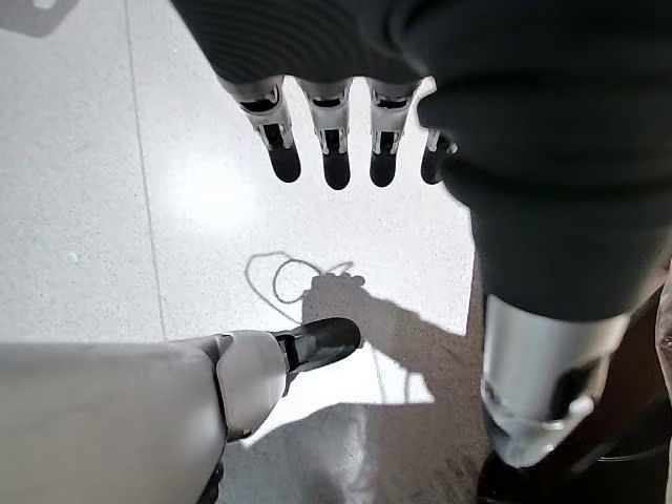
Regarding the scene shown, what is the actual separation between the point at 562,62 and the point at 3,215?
2.479 feet

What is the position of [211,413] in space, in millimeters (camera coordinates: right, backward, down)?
(-75, -189, 81)

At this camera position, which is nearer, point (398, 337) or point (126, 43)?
point (398, 337)

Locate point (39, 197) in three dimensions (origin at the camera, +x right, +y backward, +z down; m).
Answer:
(-0.497, -0.536, -0.119)

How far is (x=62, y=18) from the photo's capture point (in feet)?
2.006

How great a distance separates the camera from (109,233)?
0.531 m

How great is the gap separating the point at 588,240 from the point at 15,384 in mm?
157

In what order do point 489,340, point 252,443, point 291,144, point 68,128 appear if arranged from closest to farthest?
point 489,340
point 291,144
point 252,443
point 68,128

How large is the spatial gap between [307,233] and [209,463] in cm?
40.8

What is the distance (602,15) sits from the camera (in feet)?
0.130

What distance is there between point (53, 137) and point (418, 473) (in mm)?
809

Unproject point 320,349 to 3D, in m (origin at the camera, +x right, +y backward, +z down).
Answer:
(-0.033, -0.483, 0.115)

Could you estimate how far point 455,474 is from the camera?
49.3 centimetres

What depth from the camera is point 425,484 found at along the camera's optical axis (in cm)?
48.9

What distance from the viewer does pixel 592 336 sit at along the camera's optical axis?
0.066 meters

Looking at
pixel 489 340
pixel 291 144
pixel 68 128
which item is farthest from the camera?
pixel 68 128

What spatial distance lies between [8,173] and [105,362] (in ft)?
2.108

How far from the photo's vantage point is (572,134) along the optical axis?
4.7 centimetres

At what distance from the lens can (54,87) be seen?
1.897 ft

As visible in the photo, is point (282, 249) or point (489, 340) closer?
point (489, 340)

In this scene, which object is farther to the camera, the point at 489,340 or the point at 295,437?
the point at 295,437

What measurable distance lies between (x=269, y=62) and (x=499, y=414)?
10.6 centimetres

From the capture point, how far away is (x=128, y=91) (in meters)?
0.585
